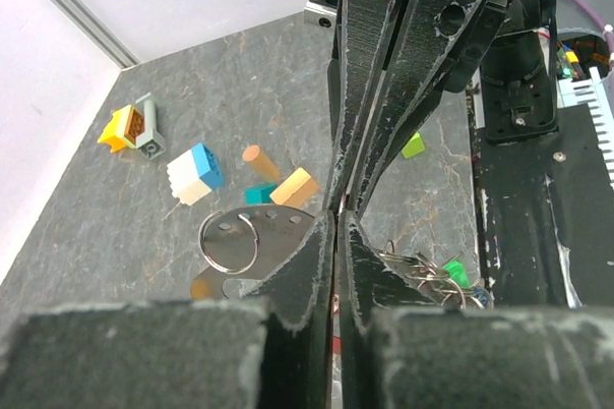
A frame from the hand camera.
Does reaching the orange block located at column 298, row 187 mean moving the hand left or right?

left

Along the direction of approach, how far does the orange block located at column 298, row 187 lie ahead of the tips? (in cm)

approximately 21.7 cm

